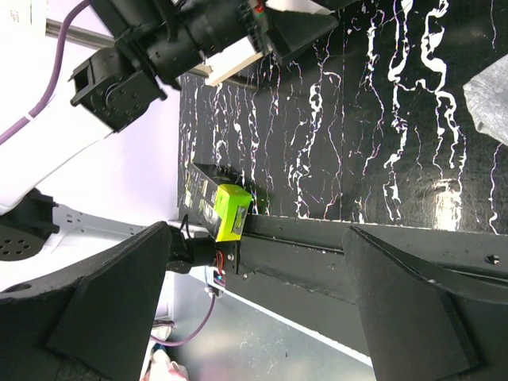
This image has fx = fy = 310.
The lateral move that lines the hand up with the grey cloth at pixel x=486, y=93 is 205 mm right.
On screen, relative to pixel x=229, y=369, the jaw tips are higher.
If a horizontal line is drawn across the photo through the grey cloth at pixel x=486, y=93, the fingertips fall below it.
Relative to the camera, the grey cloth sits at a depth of 272 mm.
